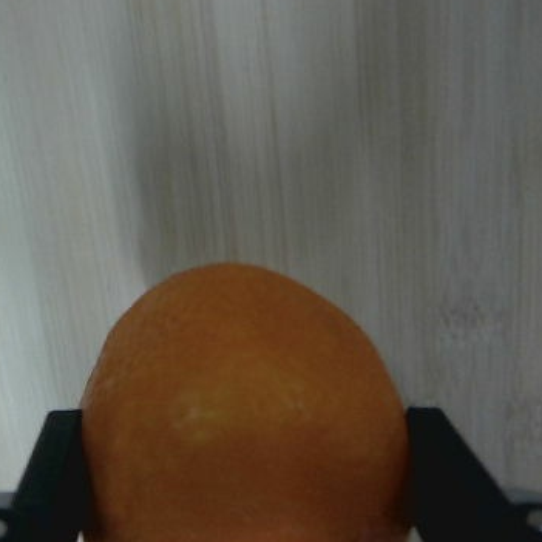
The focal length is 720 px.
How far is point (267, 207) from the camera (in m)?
0.20
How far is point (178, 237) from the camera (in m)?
0.20
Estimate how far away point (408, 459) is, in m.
0.14
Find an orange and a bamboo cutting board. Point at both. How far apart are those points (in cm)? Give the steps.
Orange: at (244, 411), depth ≈ 12.7 cm
Bamboo cutting board: at (374, 74), depth ≈ 18.6 cm
Gap in the image plane ≈ 7.9 cm
Depth gap = 18.6 - 12.7 = 5.9 cm
Distance = √(gap in the image plane² + depth gap²) = √(7.9² + 5.9²) = 9.9 cm
